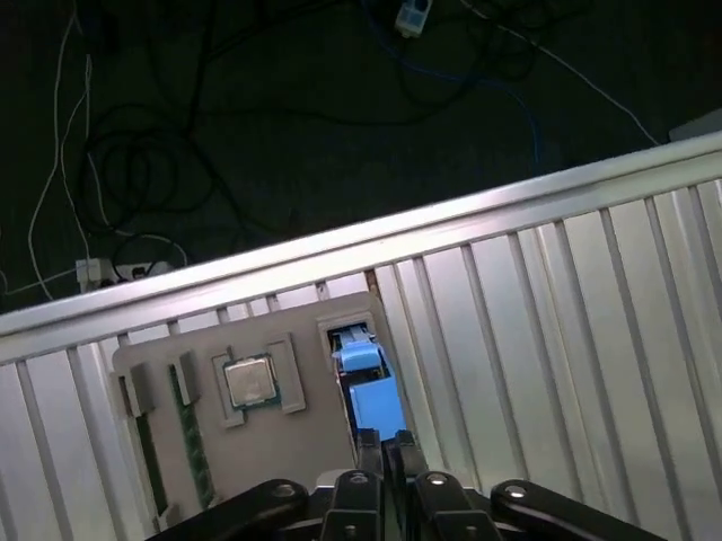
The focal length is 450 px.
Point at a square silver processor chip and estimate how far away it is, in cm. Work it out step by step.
Location: (249, 377)
Edge pixels: (245, 360), (256, 402)
Apparent size = sqrt((256 - 245)^2 + (402 - 360)^2) = 43 px
Physical size: about 3.3 cm
Depth = focal length * physical size / apparent size = 450 * 3.3 / 43 = 34.5 cm
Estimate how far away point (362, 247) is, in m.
0.35
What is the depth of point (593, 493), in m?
0.36
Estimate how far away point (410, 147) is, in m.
1.21
